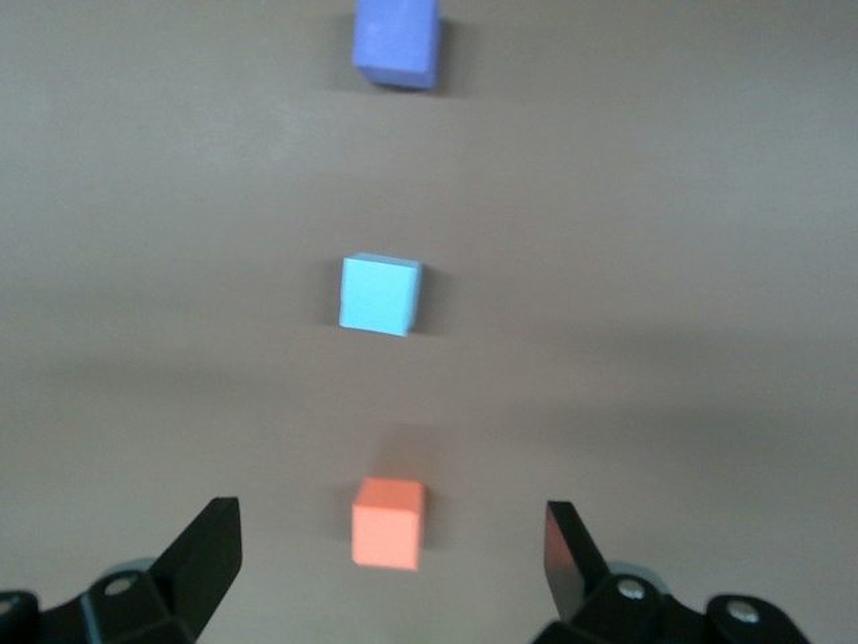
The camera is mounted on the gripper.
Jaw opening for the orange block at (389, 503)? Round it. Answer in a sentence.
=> Side to side, the width of the orange block at (389, 503) is about 7cm.
